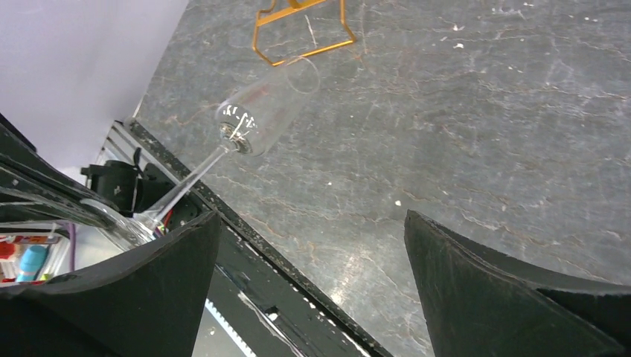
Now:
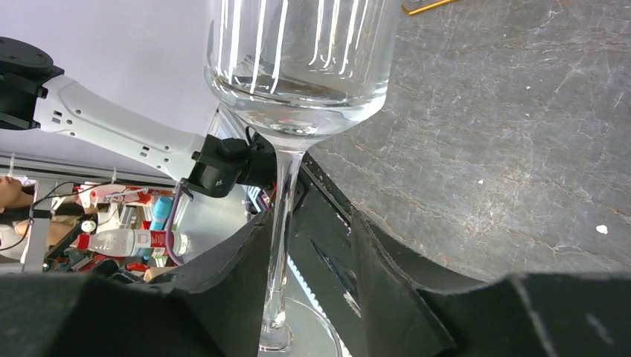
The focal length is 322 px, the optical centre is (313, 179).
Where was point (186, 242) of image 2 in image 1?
hidden
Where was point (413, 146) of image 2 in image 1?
[283, 164]
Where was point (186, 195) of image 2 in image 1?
[65, 238]
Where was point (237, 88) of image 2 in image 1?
moved
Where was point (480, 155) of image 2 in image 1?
[328, 165]
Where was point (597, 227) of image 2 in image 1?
[396, 202]
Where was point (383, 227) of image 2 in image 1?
[265, 231]
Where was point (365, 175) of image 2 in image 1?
[249, 191]
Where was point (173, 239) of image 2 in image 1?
hidden
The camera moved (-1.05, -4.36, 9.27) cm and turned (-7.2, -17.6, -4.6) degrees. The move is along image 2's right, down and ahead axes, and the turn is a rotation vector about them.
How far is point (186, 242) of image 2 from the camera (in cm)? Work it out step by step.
In image 1: hidden, so can't triangulate
Depth by eye ≈ 81.1 cm
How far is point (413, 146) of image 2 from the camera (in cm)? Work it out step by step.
In image 1: (283, 164)
Lens distortion: small
Without the rotation = (283, 164) rotated by (7.2, 17.6, 4.6) degrees = (386, 124)
Shift in x = 386 - 413 = -27 px
Pixels from centre = 386 - 313 = 73 px
Depth = (focal length · move right - pixels from centre · move ahead) / shift = (322 · (-1.05) - 73 · 9.27) / (-27) = (-338.1 - 676.71) / (-27) = -1014.81 / (-27) = 37.6 cm
